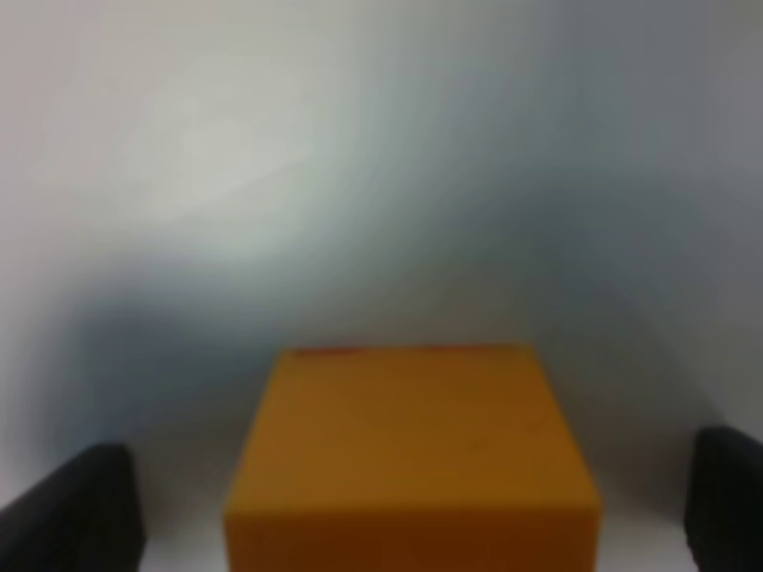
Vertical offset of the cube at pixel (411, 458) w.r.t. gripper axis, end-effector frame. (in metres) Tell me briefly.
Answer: 0.023 m up in the tool frame.
